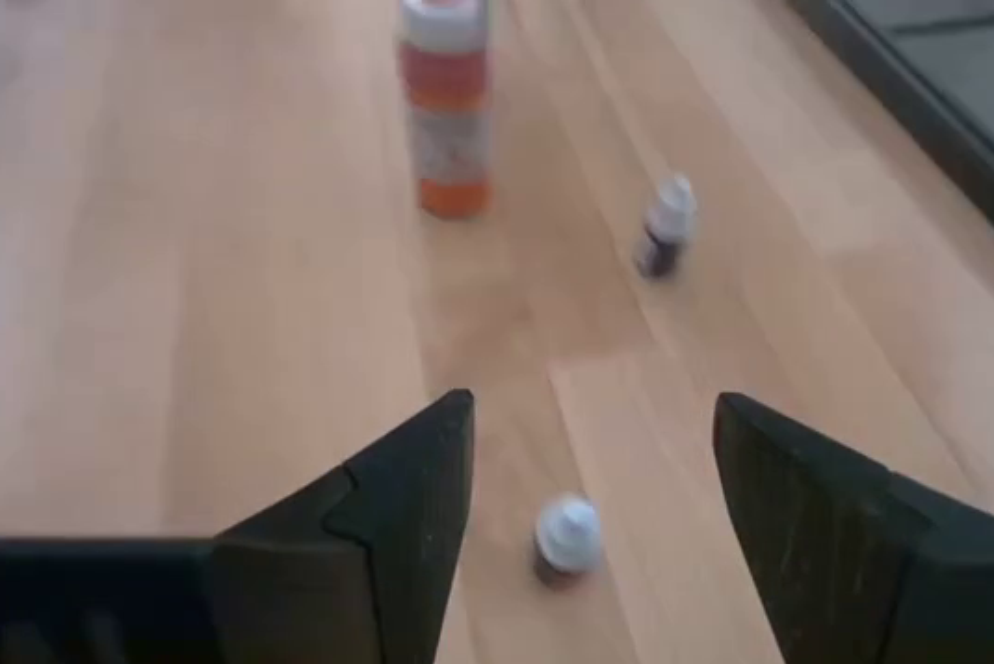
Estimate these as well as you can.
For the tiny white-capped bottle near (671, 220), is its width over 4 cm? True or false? False
